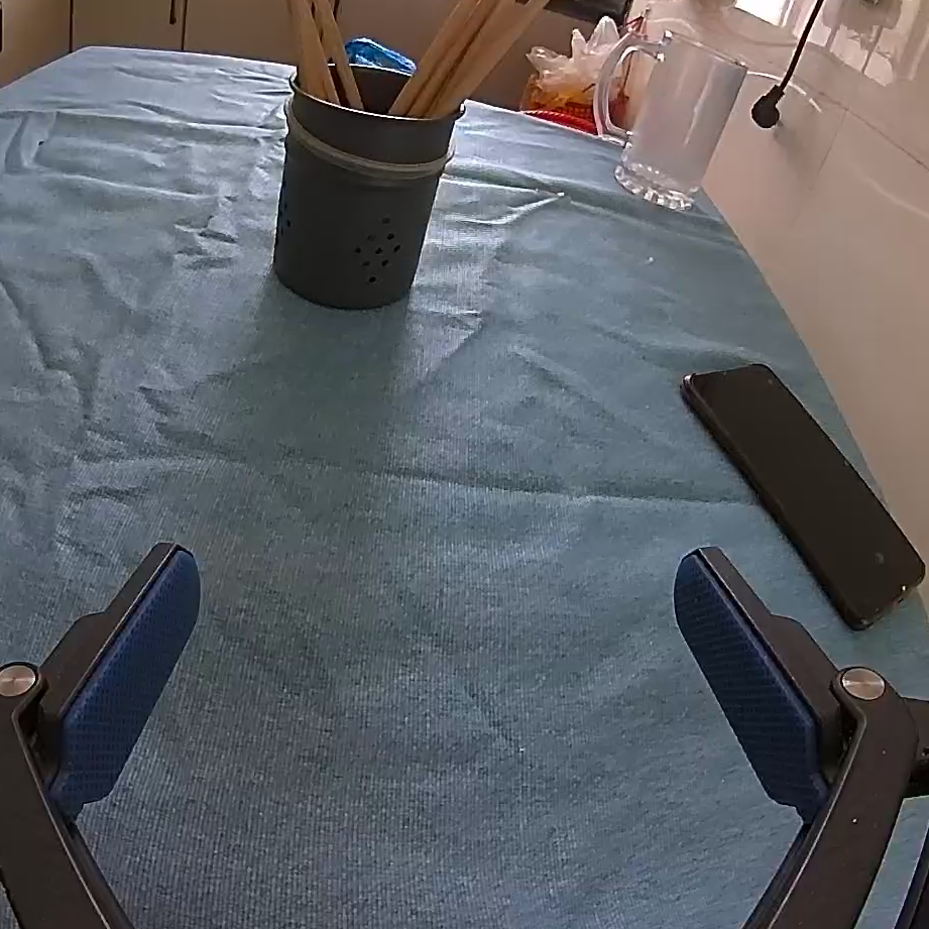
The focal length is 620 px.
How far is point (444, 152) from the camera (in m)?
0.269
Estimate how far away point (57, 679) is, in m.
0.067
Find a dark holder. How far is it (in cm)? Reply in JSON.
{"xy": [360, 178], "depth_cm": 25.2}
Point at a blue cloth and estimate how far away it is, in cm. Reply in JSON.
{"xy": [439, 714], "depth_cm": 16.5}
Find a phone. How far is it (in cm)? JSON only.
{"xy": [842, 533], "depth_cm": 24.6}
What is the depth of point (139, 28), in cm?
130.3
